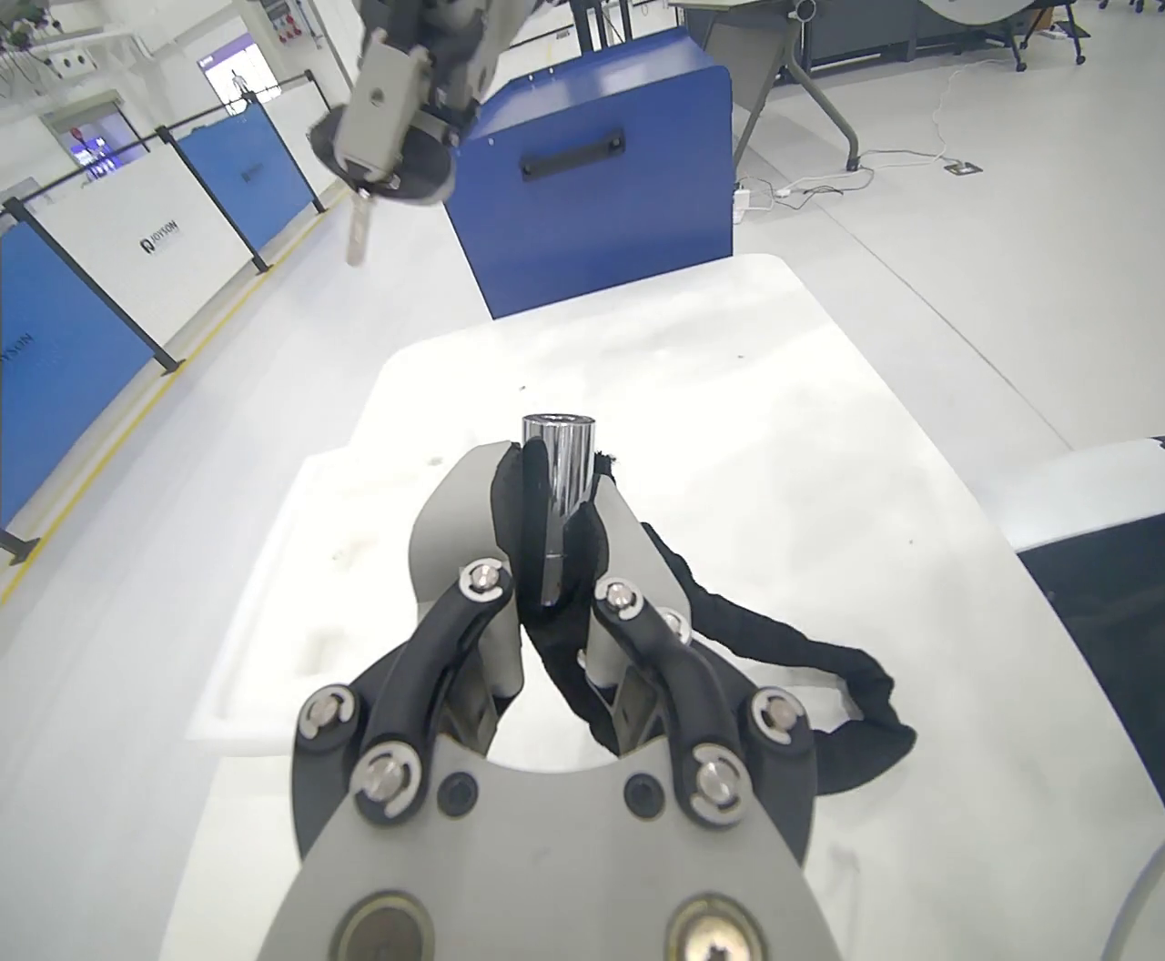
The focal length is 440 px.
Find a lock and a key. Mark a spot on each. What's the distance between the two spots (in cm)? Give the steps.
Lock: at (559, 457), depth ≈ 11.1 cm
Key: at (359, 230), depth ≈ 17.6 cm
Gap in the image plane ≈ 12.8 cm
Depth gap = 17.6 − 11.1 = 6.5 cm
Straight-line distance = √(gap in the image plane² + depth gap²) = √(12.8² + 6.5²) = 14.4 cm
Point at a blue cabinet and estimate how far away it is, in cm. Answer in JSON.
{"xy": [590, 181], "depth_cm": 58.2}
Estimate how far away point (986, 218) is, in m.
1.504
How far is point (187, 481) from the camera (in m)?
1.833
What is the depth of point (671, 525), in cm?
36.1
